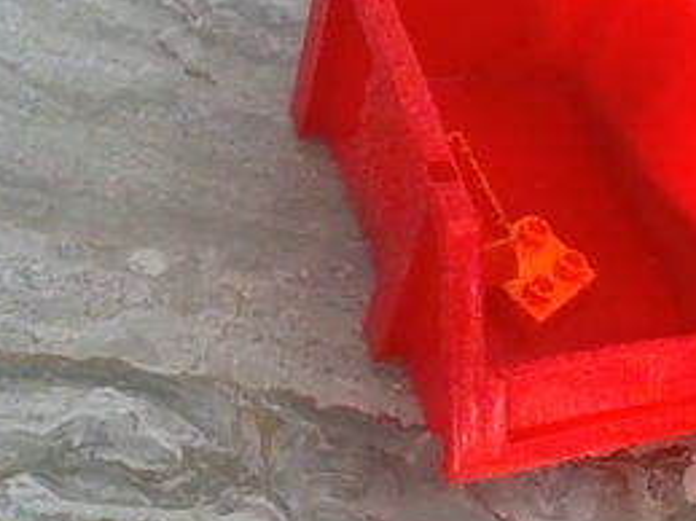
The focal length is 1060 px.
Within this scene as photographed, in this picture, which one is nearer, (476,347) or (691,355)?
(476,347)

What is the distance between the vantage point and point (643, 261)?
0.349 m

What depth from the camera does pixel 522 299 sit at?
0.321 metres

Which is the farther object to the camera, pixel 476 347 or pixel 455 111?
pixel 455 111

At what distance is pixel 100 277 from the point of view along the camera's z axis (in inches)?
12.37

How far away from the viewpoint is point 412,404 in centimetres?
30.4

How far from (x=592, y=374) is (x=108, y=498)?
126mm

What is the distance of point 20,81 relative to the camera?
14.04 inches

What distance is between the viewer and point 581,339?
0.325 meters

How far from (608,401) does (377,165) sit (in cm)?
9.6

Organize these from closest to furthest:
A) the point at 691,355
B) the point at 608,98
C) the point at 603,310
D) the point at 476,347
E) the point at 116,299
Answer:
the point at 476,347 → the point at 691,355 → the point at 116,299 → the point at 603,310 → the point at 608,98

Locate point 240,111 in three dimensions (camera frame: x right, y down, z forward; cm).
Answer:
(-3.4, -4.9, 36.7)

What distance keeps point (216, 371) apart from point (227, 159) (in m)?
0.081

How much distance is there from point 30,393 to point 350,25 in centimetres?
13.4

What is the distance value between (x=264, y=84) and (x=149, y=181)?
0.061 meters

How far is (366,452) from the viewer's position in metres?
0.292

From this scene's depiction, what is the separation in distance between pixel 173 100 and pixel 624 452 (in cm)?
18.5

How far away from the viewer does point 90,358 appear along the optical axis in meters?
0.298

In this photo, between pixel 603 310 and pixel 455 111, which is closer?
pixel 603 310

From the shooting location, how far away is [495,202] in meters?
0.341

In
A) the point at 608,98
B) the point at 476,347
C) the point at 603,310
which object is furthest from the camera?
the point at 608,98

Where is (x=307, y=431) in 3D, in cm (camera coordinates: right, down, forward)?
(-1.0, 4.7, 29.4)

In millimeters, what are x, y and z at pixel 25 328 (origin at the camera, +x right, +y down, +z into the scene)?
(-84, 19, 300)
